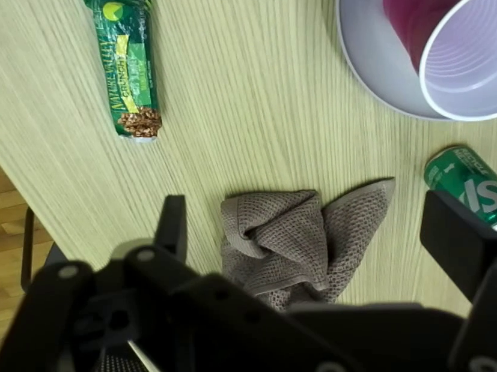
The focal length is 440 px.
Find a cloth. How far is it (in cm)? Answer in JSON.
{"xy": [294, 247], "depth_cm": 44.0}
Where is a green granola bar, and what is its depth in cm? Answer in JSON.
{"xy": [118, 1], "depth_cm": 32.1}
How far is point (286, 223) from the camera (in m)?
0.447
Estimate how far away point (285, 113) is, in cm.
41.1
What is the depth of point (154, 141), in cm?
41.7
